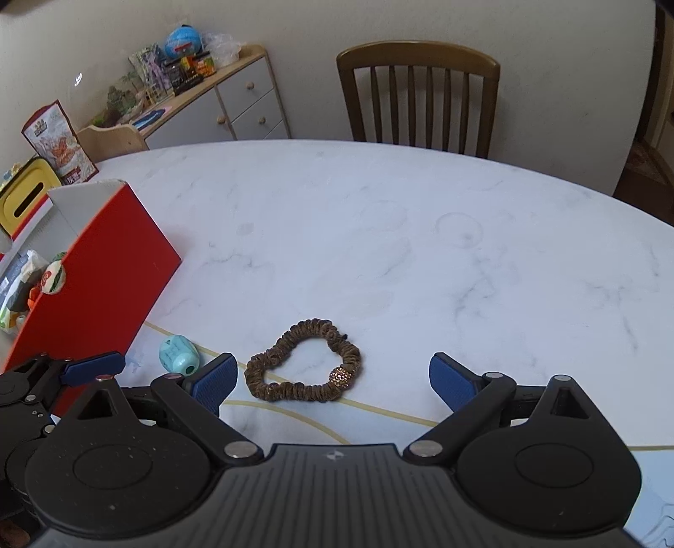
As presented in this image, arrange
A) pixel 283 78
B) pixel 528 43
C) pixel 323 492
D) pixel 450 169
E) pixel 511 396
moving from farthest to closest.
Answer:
pixel 283 78 > pixel 528 43 > pixel 450 169 > pixel 511 396 > pixel 323 492

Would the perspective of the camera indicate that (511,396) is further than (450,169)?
No

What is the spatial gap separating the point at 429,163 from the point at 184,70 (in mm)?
875

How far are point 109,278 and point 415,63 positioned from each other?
2.792 feet

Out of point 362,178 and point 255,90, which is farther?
point 255,90

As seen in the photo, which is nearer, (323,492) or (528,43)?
(323,492)

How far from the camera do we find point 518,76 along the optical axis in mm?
663

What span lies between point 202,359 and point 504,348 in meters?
0.229

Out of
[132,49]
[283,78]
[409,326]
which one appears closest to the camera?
[409,326]

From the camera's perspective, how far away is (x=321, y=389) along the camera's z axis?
0.196 metres

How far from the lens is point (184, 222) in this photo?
34.6 centimetres

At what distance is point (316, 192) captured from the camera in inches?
12.99

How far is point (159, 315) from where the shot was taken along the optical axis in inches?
10.53

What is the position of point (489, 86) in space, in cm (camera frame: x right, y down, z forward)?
(39.1, -49.2, 61.3)

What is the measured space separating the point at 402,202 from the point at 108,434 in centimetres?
29.6

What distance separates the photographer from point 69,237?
366 millimetres

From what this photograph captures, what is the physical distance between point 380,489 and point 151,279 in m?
0.292

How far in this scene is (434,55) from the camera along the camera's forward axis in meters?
0.640

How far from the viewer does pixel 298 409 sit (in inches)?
7.79

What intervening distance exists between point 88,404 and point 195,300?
0.217 meters

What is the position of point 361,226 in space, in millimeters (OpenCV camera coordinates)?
(25, -51, 288)

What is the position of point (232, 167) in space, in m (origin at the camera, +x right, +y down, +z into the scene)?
(-0.141, -0.157, 0.400)

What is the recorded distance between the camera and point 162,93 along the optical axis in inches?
29.29
